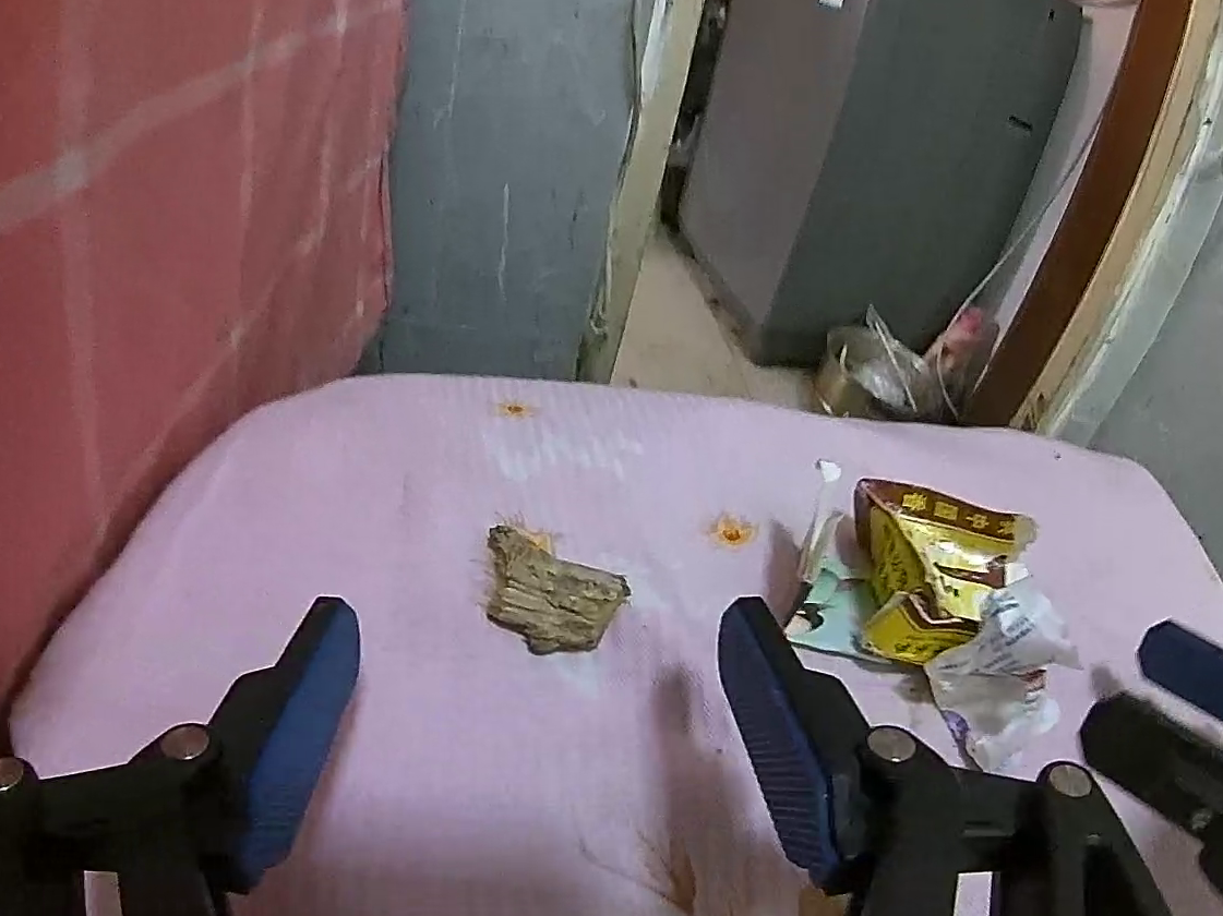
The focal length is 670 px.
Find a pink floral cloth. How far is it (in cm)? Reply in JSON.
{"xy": [487, 794], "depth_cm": 11.5}
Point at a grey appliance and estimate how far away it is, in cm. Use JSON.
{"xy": [879, 140], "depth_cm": 89.4}
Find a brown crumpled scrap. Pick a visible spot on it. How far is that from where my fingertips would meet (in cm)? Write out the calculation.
Where the fingertips would meet: pixel (531, 612), depth: about 13.1 cm
Brown crumpled scrap: pixel (554, 592), depth: about 15.1 cm
Ahead = object depth - fingertip depth = 15.1 - 13.1 = 2.0 cm
Right of the fingertips: about 0.5 cm
Down from the fingertips: about 0.1 cm
Straight-line distance = sqrt(ahead^2 + right^2 + down^2) = sqrt(2.0^2 + 0.5^2 + 0.1^2) = 2.1 cm
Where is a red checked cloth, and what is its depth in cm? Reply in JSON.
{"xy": [18, 140], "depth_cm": 8.2}
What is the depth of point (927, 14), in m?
0.741
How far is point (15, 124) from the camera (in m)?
0.080
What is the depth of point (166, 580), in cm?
14.9
